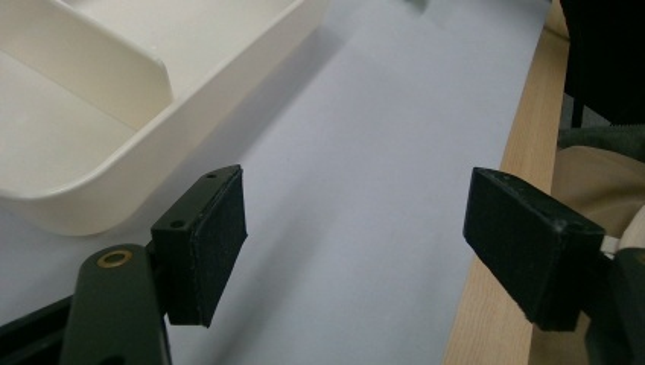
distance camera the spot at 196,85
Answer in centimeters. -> 12.2 cm
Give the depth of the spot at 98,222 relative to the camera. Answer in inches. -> 4.7 in
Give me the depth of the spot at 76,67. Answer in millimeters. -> 141 mm
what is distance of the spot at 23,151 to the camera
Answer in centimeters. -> 14.7 cm
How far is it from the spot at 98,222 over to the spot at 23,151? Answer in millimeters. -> 65 mm
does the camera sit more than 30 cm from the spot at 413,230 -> no
